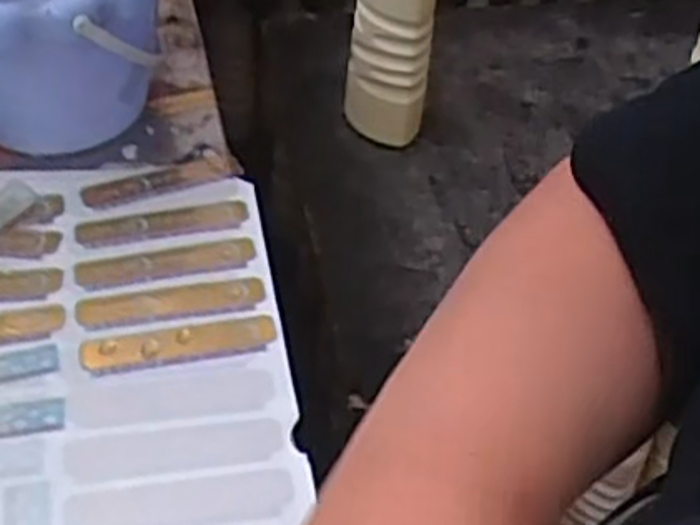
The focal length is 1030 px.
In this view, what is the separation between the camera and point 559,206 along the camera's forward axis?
0.36m

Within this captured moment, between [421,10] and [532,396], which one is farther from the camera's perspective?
[421,10]

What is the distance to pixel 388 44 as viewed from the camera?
97.8cm

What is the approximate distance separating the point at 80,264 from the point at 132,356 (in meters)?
0.07

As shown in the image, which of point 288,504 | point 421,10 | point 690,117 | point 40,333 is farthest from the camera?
point 421,10

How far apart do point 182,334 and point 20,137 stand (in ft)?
0.58

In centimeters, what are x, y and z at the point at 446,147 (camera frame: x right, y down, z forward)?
(10.2, -12.2, 108.5)

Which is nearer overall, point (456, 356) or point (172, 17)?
point (456, 356)

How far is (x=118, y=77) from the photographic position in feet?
1.81

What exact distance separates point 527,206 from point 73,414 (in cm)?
22.5

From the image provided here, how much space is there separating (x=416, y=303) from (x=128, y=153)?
358 millimetres

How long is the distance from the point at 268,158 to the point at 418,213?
0.35 meters

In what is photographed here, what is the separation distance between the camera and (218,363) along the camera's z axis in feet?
1.60

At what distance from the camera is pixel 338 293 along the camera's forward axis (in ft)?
2.87

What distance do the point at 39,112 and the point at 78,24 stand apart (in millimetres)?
82

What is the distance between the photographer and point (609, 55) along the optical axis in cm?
126.8

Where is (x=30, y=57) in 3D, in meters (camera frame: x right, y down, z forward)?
(-0.162, -0.104, 0.516)

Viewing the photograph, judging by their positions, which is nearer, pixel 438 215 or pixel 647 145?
pixel 647 145

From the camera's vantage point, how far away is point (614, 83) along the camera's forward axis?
4.014 feet

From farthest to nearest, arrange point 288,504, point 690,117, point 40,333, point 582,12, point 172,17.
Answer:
point 582,12 > point 172,17 > point 40,333 > point 288,504 > point 690,117

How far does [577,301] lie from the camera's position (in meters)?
0.32

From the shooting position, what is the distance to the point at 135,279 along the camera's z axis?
525 mm

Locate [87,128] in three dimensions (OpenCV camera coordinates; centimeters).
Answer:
(-15.1, -7.7, 58.7)
